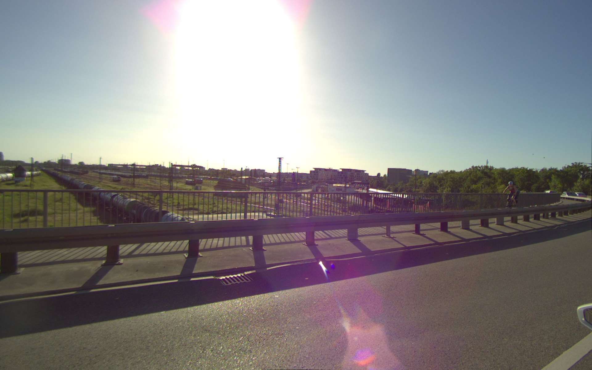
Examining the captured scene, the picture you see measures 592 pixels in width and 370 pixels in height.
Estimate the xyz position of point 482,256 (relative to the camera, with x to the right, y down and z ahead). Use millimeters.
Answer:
(4045, 1461, 6658)

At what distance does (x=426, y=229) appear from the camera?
9.60 metres

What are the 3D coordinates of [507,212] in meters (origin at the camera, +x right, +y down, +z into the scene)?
(8.28, 0.95, 11.99)

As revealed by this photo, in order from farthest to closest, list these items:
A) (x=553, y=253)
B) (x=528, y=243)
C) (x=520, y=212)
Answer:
1. (x=520, y=212)
2. (x=528, y=243)
3. (x=553, y=253)

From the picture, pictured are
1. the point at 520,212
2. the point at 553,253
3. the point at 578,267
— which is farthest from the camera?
the point at 520,212

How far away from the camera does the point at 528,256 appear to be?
21.9 feet

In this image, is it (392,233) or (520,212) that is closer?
(392,233)

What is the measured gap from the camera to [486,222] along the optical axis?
456 inches

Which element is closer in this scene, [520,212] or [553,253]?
[553,253]

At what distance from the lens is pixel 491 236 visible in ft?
30.6

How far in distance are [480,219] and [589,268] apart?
564cm

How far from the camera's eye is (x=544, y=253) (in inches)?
281

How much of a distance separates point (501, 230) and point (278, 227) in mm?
8646

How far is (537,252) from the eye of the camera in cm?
729

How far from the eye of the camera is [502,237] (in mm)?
9202

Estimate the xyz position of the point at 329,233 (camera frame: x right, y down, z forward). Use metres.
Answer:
(0.85, 1.20, 8.20)

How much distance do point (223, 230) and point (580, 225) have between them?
1505cm

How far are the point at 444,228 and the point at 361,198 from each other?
3.06m

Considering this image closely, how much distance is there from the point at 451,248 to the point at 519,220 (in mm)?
7622

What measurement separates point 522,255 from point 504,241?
6.43ft

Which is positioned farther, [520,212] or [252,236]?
[520,212]

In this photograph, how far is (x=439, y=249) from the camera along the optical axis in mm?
7336

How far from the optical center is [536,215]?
1494 centimetres
